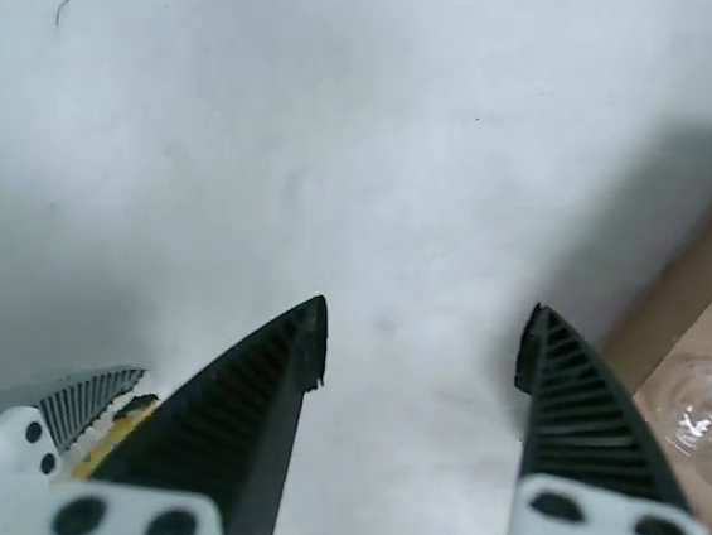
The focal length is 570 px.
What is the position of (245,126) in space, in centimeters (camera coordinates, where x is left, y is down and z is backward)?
(4.8, -6.1, -24.7)

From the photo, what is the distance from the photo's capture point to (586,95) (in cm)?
23.2

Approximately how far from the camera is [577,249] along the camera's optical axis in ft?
0.756

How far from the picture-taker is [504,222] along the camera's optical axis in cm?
23.5

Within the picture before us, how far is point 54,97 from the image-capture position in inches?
10.14

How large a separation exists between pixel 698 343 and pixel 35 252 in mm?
283

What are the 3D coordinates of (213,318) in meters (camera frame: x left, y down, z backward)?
(0.062, 0.022, -0.247)

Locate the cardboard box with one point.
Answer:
(687, 298)

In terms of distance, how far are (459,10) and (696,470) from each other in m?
0.210

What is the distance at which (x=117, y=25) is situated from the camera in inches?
10.01

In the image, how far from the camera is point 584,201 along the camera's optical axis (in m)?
0.231

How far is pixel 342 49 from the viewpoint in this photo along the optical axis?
0.243 metres

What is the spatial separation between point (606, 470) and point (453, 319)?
152mm

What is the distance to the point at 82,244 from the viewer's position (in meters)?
0.254
